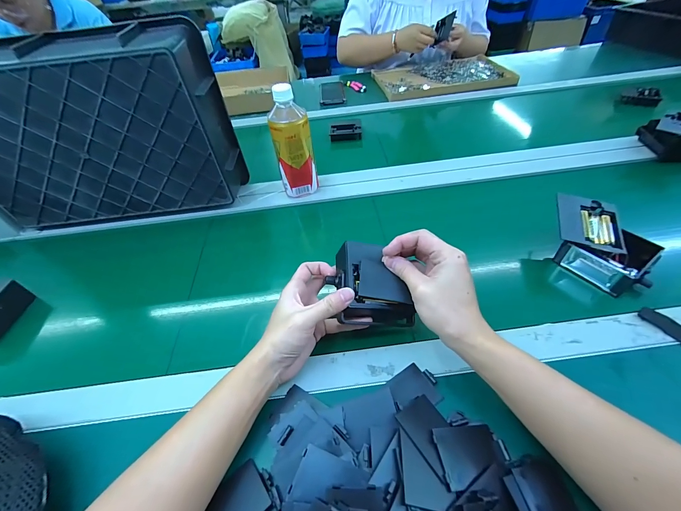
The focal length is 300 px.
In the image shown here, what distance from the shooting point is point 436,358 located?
1.100ft

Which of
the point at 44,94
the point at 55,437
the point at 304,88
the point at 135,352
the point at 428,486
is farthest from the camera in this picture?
the point at 304,88

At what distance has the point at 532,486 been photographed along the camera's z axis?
24.5cm

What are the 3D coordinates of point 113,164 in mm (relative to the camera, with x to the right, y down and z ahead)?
(-358, -144, 472)

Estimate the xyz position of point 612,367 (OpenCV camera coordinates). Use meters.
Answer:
(0.290, 0.119, 0.316)

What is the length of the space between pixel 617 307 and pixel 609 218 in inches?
4.80

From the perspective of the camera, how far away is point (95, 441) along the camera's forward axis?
11.52 inches

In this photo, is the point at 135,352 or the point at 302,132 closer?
the point at 302,132

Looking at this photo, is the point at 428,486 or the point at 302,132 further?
the point at 302,132

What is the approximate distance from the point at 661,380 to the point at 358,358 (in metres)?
0.308

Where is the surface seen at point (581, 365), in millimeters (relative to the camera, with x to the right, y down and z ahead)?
(260, 118, 320)

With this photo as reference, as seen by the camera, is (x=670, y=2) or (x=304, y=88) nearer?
(x=304, y=88)

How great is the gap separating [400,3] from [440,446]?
1.234 metres

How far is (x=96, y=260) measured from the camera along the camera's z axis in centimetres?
72.3

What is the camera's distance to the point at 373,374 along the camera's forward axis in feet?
1.078

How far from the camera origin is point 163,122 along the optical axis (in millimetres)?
434

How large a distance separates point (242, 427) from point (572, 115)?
1.855 m

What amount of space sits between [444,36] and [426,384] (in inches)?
41.40

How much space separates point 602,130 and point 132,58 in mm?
1763

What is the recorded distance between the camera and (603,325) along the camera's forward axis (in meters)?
0.347

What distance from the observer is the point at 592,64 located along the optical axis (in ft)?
3.765

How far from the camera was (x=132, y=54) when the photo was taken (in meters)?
0.375

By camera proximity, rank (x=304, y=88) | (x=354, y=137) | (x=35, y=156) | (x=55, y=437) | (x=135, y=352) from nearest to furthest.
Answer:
(x=55, y=437)
(x=35, y=156)
(x=354, y=137)
(x=135, y=352)
(x=304, y=88)
